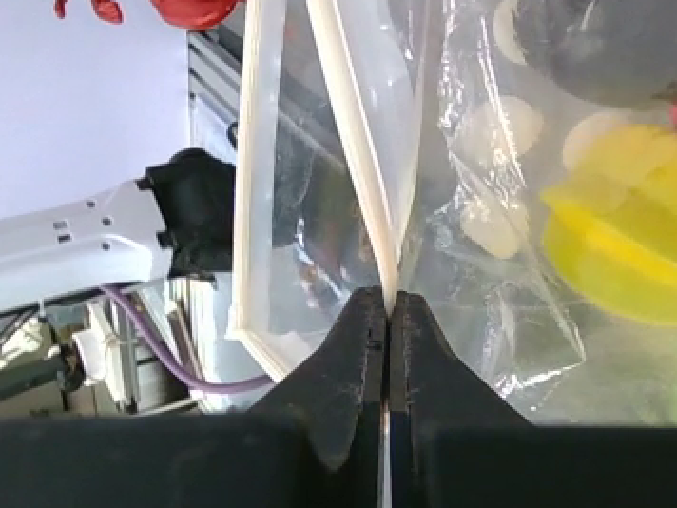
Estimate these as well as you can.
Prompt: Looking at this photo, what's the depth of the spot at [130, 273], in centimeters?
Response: About 54.6 cm.

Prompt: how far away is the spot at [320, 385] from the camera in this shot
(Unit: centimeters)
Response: About 9.4 cm.

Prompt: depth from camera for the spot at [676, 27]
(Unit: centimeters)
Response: About 20.1 cm.

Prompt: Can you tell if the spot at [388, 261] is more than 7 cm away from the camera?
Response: Yes.

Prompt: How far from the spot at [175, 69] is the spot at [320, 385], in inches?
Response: About 32.0 in.

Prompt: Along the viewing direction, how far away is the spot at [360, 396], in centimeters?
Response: About 9.0 cm.

